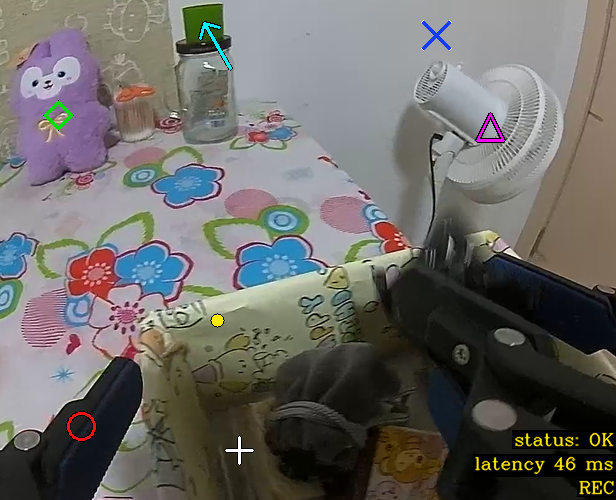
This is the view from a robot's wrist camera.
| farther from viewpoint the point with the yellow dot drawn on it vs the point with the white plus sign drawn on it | the point with the white plus sign drawn on it |
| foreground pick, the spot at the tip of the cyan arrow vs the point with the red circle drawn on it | the point with the red circle drawn on it |
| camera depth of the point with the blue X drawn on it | 671 mm |
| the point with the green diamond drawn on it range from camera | 392 mm |
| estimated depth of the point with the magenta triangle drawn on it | 608 mm |
